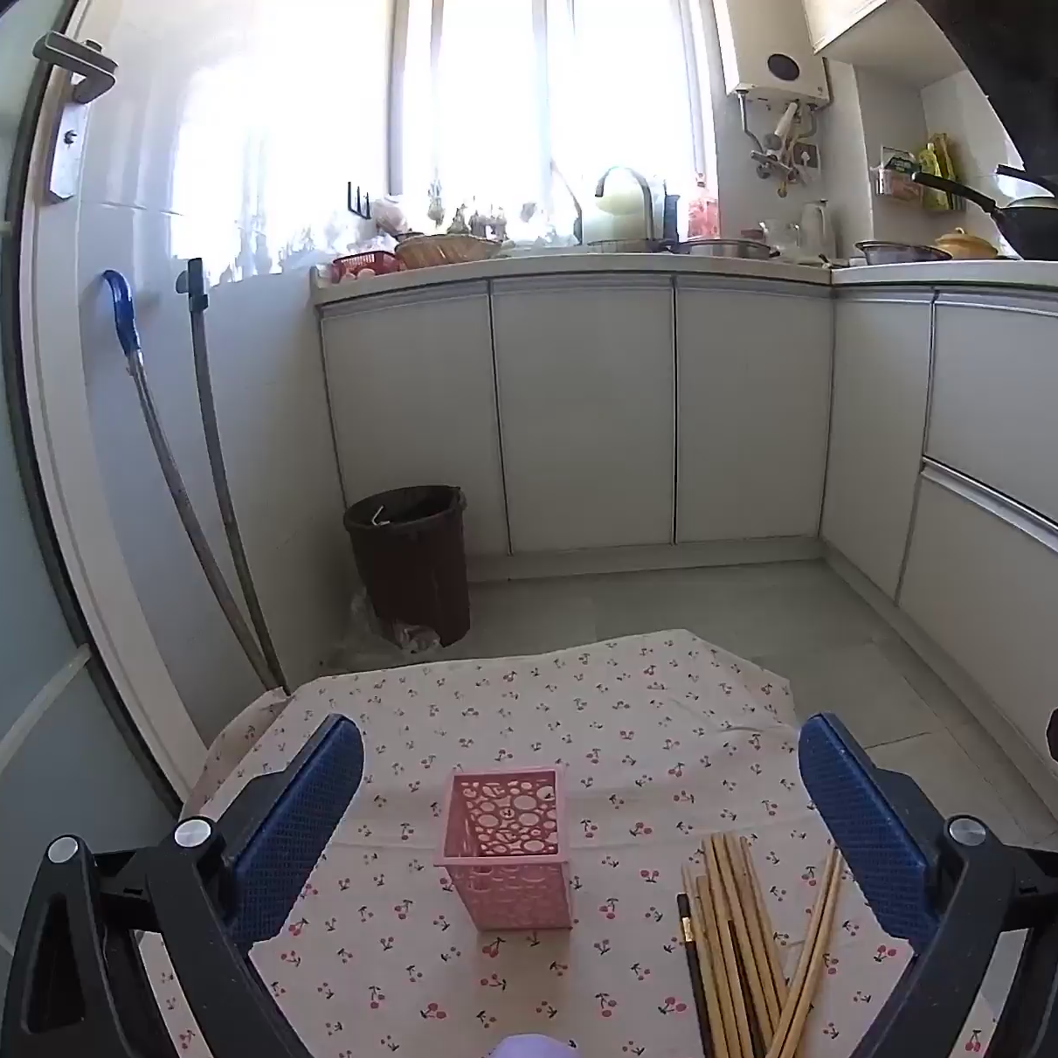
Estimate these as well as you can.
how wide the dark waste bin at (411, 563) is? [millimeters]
I'd say 223 millimeters.

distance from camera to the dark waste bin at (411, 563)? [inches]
Estimated at 39.2 inches.

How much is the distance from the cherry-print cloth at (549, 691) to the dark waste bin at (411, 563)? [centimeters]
Somewhere around 54.7 centimeters.

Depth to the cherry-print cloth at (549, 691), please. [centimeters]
Approximately 55.3 centimeters.

